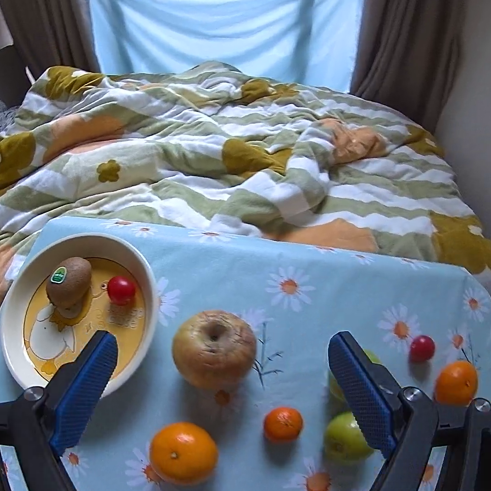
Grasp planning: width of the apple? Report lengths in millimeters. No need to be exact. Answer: roughly 68 millimeters
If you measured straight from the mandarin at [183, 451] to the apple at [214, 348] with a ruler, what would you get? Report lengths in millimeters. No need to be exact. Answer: roughly 89 millimeters
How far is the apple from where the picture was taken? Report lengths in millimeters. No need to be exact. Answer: roughly 214 millimeters
